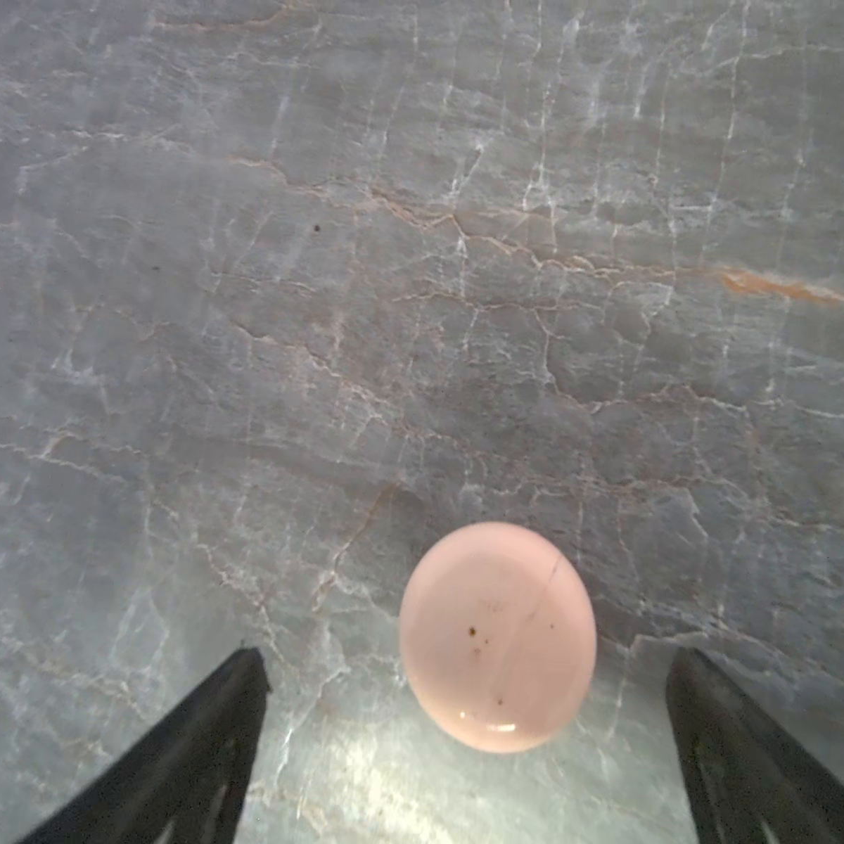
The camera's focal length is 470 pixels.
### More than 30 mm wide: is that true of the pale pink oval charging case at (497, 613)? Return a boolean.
true

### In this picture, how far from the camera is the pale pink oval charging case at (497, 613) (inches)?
4.4 in

